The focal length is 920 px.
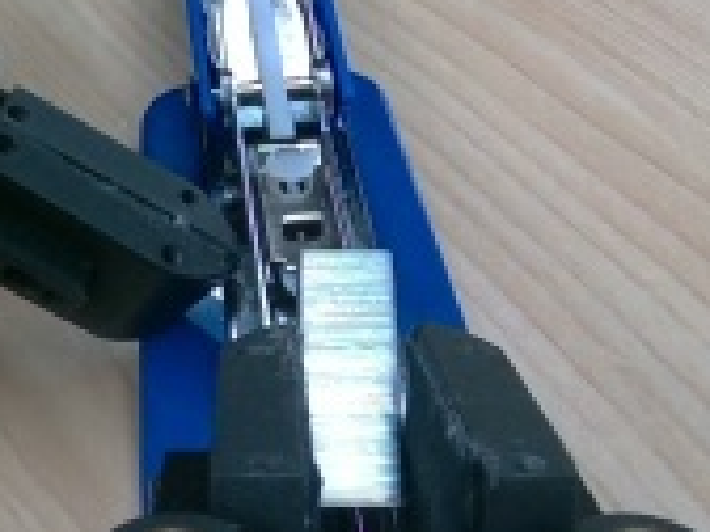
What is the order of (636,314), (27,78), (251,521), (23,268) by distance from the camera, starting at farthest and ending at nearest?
(27,78), (636,314), (23,268), (251,521)

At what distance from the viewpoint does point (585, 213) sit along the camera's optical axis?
0.184 m

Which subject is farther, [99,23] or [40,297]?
[99,23]

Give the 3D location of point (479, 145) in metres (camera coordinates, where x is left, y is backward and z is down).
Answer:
(-0.025, -0.193, -0.024)

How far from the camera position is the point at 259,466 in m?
0.072

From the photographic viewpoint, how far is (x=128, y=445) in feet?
0.487

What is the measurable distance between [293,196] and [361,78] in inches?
2.18

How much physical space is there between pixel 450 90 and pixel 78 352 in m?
0.096

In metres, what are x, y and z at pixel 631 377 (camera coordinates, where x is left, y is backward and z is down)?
(-0.048, -0.163, 0.020)

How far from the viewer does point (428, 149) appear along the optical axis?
19.1 cm

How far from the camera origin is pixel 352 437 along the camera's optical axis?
3.63 inches

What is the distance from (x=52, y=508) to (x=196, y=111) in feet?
0.243

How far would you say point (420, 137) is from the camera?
0.633ft

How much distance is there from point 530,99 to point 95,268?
0.355 ft

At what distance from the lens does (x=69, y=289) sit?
0.417 feet

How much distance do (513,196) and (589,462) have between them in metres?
0.057

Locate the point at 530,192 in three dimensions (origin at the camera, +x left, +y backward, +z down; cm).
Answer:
(-3.4, -18.6, -1.4)

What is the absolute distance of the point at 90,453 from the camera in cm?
14.7

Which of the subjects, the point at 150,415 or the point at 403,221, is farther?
the point at 403,221

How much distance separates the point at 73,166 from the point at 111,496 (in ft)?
0.176

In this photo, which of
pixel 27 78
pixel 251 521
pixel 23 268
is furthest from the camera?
pixel 27 78

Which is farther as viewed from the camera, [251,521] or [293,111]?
[293,111]

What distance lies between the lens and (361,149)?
17.4cm
